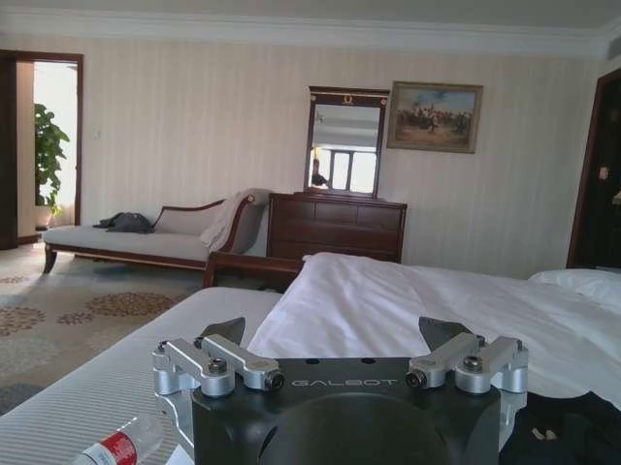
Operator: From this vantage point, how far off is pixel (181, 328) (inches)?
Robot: 47.5 inches.
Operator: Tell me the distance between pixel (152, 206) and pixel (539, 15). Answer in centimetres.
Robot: 387.6 centimetres.
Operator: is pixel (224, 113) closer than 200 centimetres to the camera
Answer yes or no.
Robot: No.
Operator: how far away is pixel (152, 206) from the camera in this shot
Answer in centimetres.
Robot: 388.4 centimetres.
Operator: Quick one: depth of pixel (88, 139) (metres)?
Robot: 3.886 metres.
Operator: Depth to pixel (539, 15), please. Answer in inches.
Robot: 122.2 inches.
